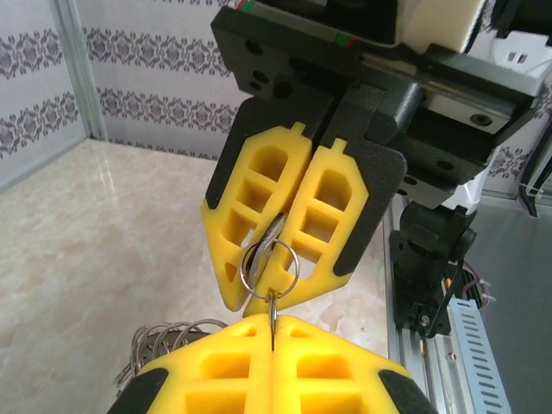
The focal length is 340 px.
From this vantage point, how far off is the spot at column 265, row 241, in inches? 4 inches
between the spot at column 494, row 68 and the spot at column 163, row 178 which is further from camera the spot at column 163, row 178
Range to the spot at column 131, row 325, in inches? 17 inches
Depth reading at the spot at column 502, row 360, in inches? 16 inches
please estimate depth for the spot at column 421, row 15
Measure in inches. 4 inches
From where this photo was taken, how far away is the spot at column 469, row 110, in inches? 4 inches
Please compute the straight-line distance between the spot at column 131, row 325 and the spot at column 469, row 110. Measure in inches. 17 inches
